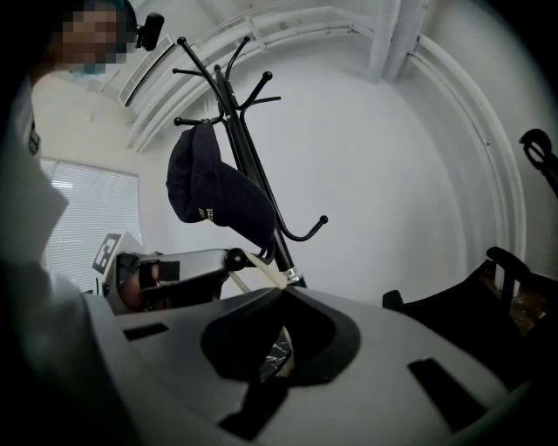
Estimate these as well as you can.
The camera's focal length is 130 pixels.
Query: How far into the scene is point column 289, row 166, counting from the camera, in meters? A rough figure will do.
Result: I'd say 0.70 meters.
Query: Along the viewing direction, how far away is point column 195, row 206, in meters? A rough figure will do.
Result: Maybe 0.16 meters.
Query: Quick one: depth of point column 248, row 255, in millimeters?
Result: That's 127 millimeters.
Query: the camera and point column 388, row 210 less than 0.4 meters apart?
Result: nope
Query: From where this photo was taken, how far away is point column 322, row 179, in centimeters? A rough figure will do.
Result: It's about 69 centimeters away.
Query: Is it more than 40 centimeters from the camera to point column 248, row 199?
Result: nope
